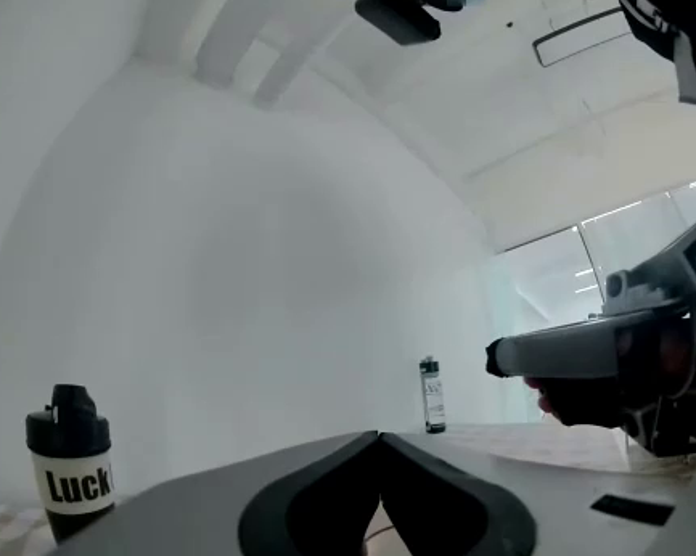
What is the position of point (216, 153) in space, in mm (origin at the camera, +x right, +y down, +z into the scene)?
(-374, -351, 626)

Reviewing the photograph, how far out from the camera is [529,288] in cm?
239.7

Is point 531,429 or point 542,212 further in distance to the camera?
point 542,212

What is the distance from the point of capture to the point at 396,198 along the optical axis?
1221 mm

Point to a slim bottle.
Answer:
[431, 394]

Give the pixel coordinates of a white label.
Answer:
(69, 457)

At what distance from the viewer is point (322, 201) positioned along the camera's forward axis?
0.84 m

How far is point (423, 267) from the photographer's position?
1.16 m

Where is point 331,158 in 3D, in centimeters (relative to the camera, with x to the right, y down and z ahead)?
(-7.5, -49.6, 97.4)

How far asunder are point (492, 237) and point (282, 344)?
2.78m

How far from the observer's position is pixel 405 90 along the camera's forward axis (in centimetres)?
188.3

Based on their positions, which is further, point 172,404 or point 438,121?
point 438,121

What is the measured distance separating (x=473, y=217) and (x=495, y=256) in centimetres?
51.0

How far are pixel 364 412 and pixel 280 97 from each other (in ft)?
3.54

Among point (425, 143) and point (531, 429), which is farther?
point (425, 143)

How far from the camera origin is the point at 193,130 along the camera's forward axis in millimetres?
598

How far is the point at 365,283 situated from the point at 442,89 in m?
2.18

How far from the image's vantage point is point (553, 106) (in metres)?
1.75

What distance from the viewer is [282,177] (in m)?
0.76
